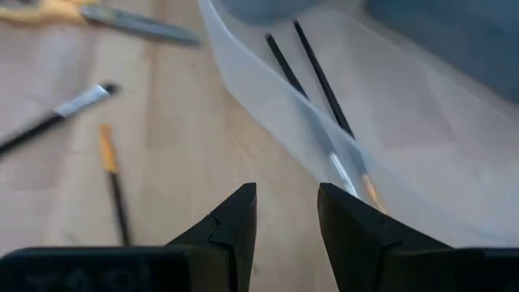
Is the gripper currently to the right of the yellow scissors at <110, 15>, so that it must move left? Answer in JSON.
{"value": true}
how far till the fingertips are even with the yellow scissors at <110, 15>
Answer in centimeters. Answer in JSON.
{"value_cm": 13.9}
